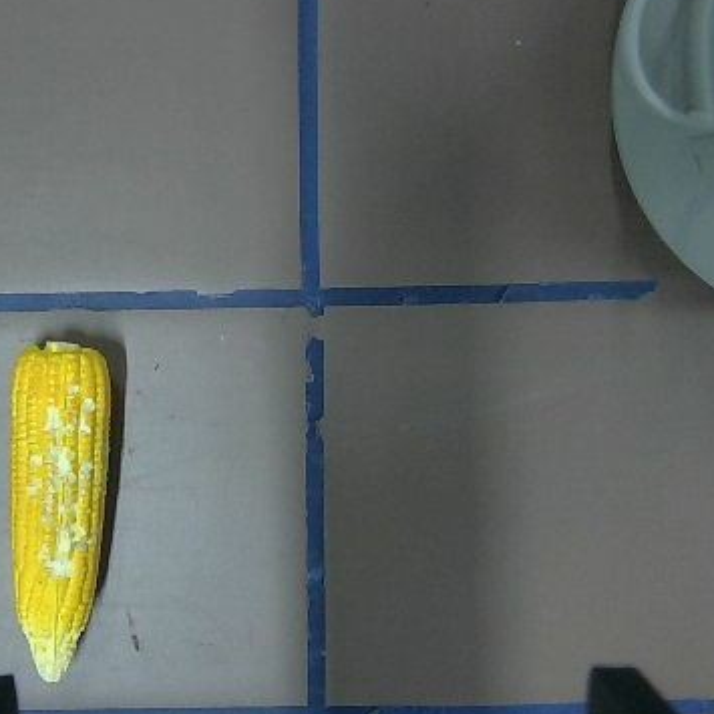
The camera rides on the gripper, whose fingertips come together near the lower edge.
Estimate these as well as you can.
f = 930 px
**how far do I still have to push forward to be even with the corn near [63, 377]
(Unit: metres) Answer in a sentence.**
Measured along the approach axis, the fingertips are short of the corn near [63, 377] by 0.316 m.

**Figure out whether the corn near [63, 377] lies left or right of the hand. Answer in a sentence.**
The corn near [63, 377] lies to the gripper's left.

